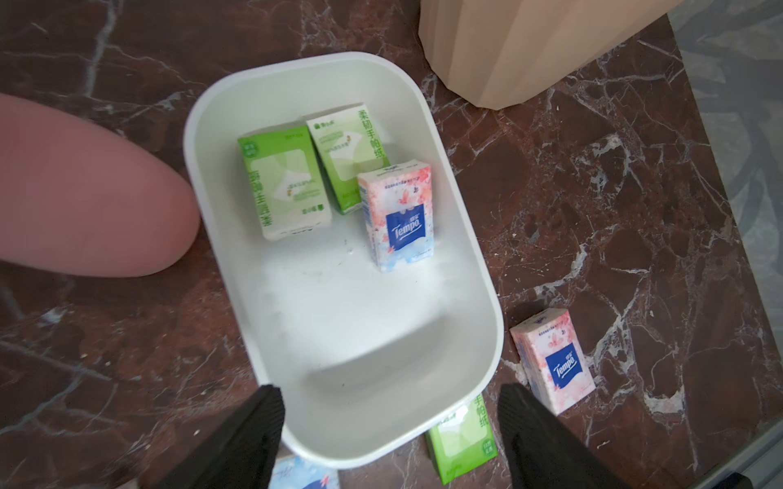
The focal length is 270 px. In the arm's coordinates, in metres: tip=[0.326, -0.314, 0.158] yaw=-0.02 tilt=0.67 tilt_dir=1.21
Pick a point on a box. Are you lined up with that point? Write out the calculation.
Box: at (339, 322)
Where the gripper would land if lowered straight down: (345, 333)
Offset right in the image ≈ -0.005 m
Offset up in the image ≈ 0.008 m
Image right, in the arm's axes = (cos(yaw), sin(yaw)) = (cos(-0.02), sin(-0.02)) = (1.000, -0.020)
Image up, in the arm's axes = (-sin(yaw), cos(yaw)) = (0.020, 1.000)
Move = offset right * image right + offset up * image up = -0.005 * (1.000, -0.020) + 0.008 * (0.020, 1.000) = (-0.005, 0.008) m
Goal = tip + move = (0.326, -0.314) + (-0.005, 0.008) = (0.321, -0.306) m
Length of the move = sqrt((-0.005)^2 + 0.008^2) = 0.009 m
Lined up (within 0.02 m)? 0.009 < 0.02, so yes
